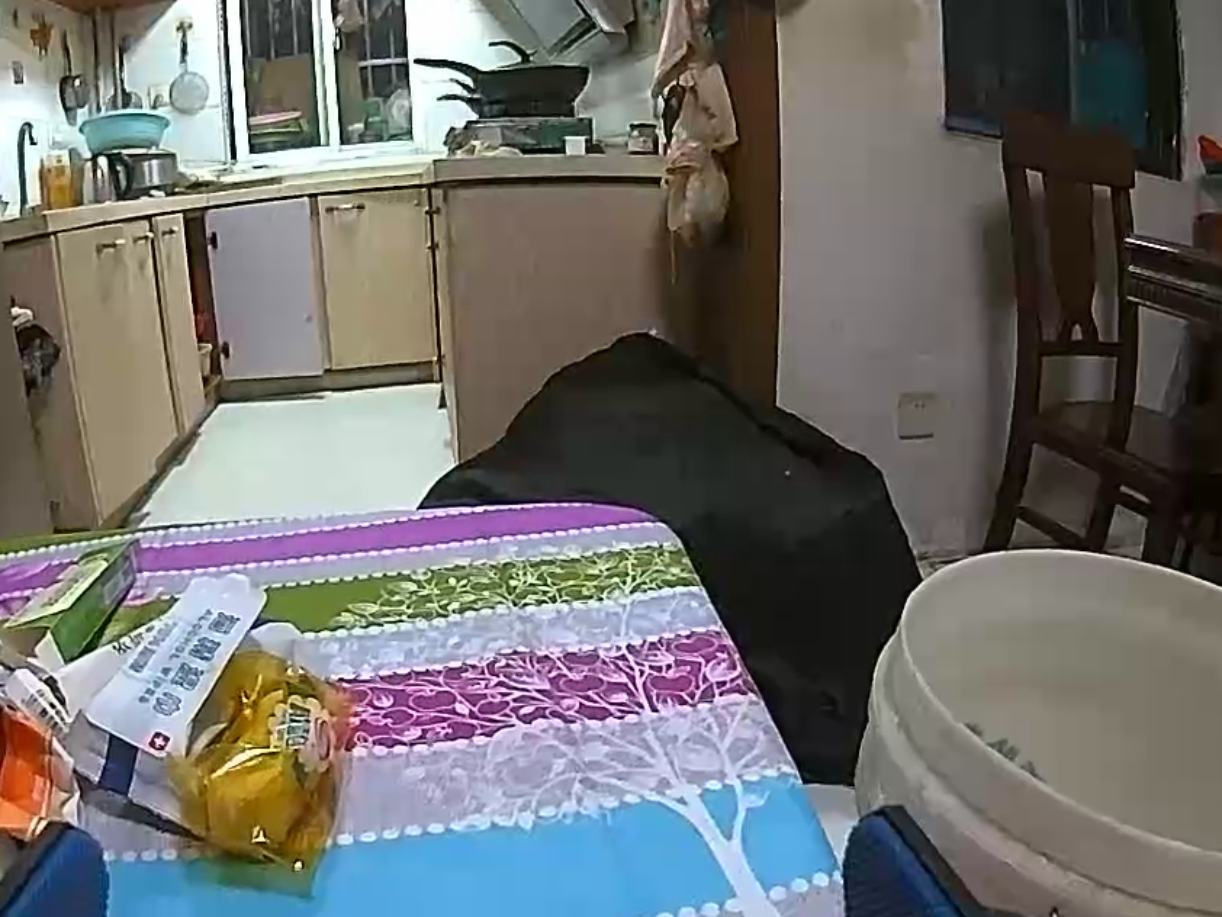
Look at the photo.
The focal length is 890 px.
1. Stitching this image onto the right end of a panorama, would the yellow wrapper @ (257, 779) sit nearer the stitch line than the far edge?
Yes
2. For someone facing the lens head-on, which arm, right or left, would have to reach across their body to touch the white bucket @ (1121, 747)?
Right
